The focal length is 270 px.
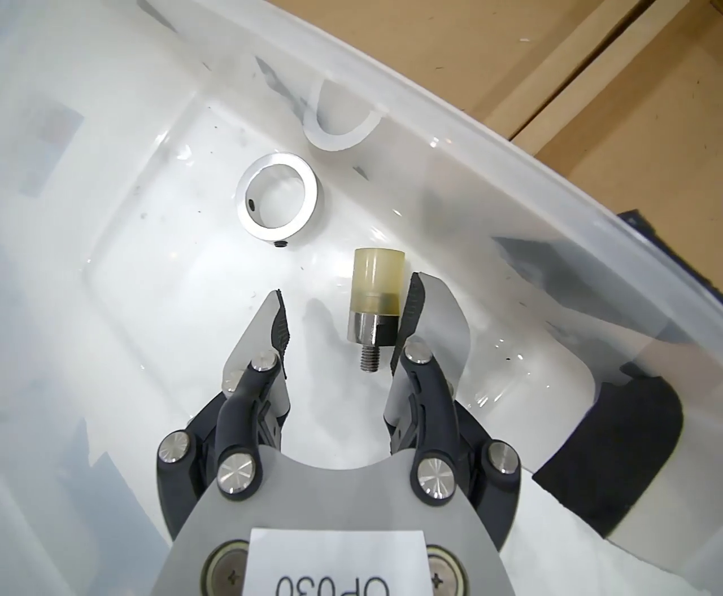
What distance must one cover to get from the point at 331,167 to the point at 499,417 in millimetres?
157

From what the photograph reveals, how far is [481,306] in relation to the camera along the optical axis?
13.6cm

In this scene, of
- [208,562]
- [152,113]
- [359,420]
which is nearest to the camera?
[208,562]

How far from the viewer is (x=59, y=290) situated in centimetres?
21.5

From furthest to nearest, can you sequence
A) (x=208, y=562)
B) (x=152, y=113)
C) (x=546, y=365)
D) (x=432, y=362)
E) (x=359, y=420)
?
1. (x=152, y=113)
2. (x=359, y=420)
3. (x=546, y=365)
4. (x=432, y=362)
5. (x=208, y=562)

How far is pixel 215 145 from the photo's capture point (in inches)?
6.99

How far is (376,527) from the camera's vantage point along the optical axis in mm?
51

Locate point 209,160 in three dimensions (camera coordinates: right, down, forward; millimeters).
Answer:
(-92, -88, 179)

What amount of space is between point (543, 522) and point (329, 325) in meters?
0.151

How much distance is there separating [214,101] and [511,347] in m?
0.238

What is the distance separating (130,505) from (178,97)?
305 millimetres

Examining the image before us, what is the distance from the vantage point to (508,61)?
0.136 meters

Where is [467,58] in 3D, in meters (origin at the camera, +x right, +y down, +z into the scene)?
(0.068, -0.131, 0.141)

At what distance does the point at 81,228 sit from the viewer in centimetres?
20.7

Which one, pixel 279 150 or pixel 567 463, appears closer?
pixel 567 463

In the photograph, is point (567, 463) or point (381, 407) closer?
point (567, 463)

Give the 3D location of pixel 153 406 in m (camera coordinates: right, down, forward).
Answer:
(-0.136, 0.081, 0.189)

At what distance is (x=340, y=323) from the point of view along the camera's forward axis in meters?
0.155

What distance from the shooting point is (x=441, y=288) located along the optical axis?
10.4 cm

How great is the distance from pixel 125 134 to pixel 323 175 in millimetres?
164

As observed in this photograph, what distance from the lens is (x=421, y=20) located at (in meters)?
0.149

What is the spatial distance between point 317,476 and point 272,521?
0.039 ft

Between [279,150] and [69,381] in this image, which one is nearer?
[279,150]
